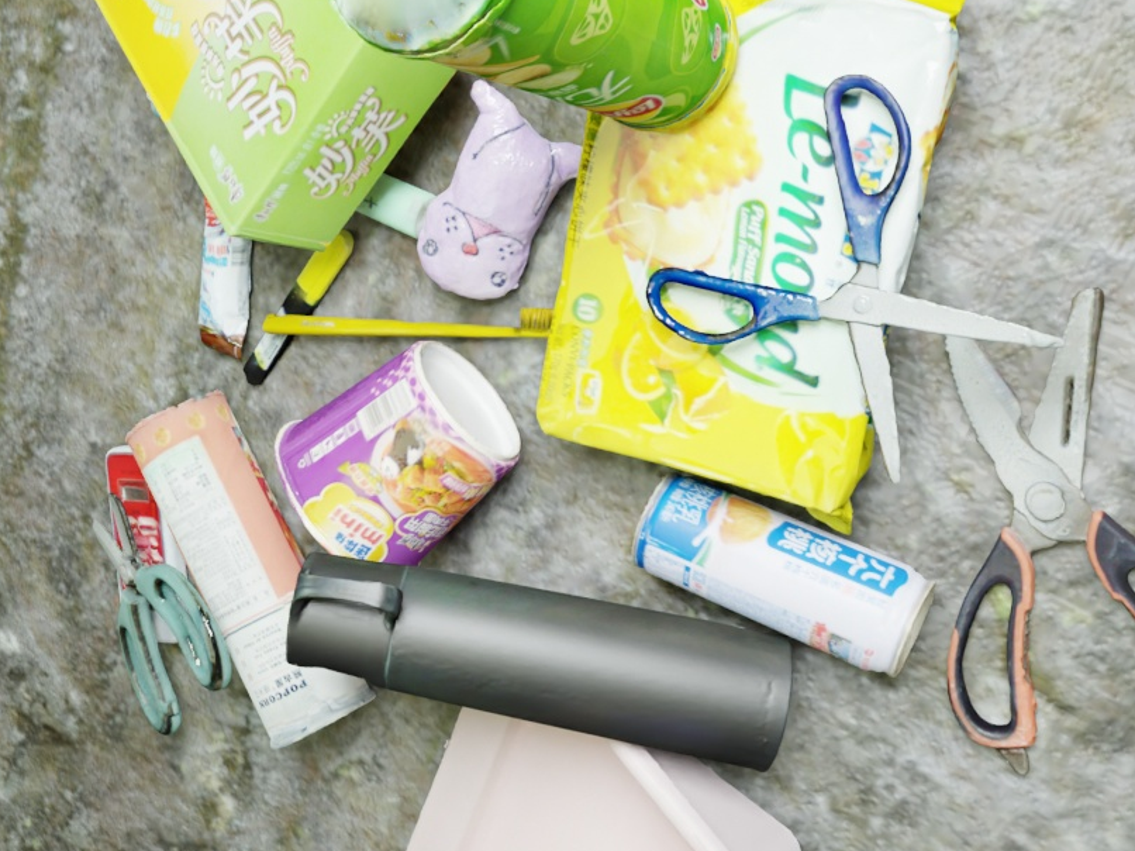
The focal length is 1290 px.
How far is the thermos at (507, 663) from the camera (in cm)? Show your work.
Edges: (290, 605), (789, 711)
Actual size across the view ≈ 25.1 cm
Apparent size = √((789 - 290)² + (711 - 605)²) = 510 px
Distance = focal length · actual size / apparent size = 1290 · 25.1 / 510 = 63.5 cm
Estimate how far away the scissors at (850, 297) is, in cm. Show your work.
Edges: (825, 120), (1061, 342)
Actual size across the view ≈ 13.5 cm
Apparent size = √((1061 - 825)² + (342 - 120)²) = 324 px
Distance = focal length · actual size / apparent size = 1290 · 13.5 / 324 = 53.8 cm
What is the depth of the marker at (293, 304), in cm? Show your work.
Edges: (349, 231), (247, 379)
Actual size across the view ≈ 10.9 cm
Apparent size = √((349 - 247)² + (379 - 231)²) = 180 px
Distance = focal length · actual size / apparent size = 1290 · 10.9 / 180 = 78.1 cm
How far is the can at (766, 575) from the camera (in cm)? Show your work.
Edges: (641, 514), (919, 633)
Actual size across the view ≈ 14.6 cm
Apparent size = √((919 - 641)² + (633 - 514)²) = 302 px
Distance = focal length · actual size / apparent size = 1290 · 14.6 / 302 = 62.4 cm
